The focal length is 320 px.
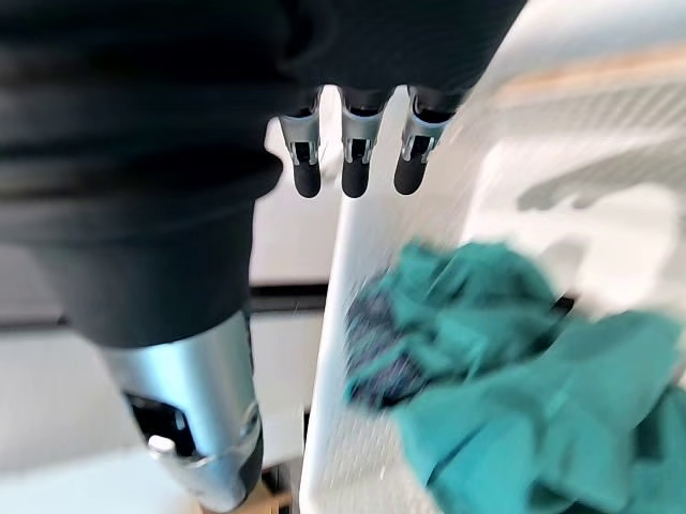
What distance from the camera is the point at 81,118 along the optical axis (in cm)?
4.4

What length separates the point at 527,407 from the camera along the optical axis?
0.424ft

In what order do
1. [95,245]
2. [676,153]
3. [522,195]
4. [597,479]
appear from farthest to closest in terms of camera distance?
1. [522,195]
2. [676,153]
3. [597,479]
4. [95,245]

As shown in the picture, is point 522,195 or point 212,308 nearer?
point 212,308

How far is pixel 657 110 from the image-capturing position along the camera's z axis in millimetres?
206

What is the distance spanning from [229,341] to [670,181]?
0.29 metres

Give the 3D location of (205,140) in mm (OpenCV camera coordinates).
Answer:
(-21, -21, 53)

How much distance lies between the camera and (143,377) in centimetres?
7.7

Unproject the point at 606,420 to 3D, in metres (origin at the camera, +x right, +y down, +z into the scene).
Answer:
(0.109, 0.061, 0.129)

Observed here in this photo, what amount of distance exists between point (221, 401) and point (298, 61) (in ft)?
0.27

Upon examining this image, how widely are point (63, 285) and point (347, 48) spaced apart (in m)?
0.07

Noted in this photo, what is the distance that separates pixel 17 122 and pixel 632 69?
0.30m

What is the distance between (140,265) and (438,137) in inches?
4.81

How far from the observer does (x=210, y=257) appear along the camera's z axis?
66mm

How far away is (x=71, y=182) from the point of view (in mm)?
49

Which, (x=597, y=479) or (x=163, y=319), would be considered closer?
(x=163, y=319)

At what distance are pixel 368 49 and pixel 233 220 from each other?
1.54 inches

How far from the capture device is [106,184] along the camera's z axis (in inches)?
1.96

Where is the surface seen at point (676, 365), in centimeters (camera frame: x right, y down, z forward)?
(14.8, 4.2, 13.7)

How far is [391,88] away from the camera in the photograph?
6.7 centimetres

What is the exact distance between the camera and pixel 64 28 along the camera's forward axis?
37 millimetres

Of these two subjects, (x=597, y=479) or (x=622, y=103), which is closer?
(x=597, y=479)

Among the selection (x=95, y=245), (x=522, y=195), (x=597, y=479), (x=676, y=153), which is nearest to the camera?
(x=95, y=245)
